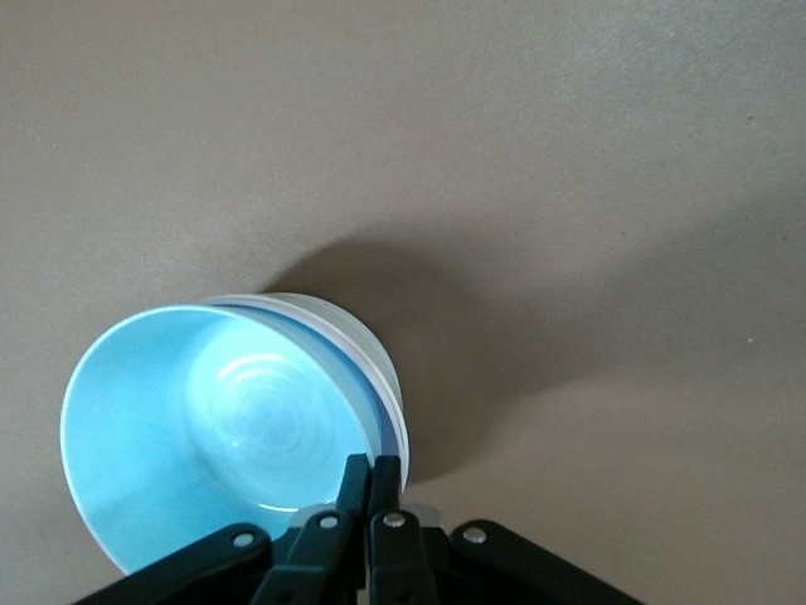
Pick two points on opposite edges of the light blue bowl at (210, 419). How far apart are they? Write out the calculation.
Physical size ~ 10.9 cm
Opposite edges: (63, 459), (370, 386)
Size in the image = sqrt((370 - 63)**2 + (459 - 386)**2) = 316 px
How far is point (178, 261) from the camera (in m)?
0.22
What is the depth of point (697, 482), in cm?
20.6
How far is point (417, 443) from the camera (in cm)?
22.5
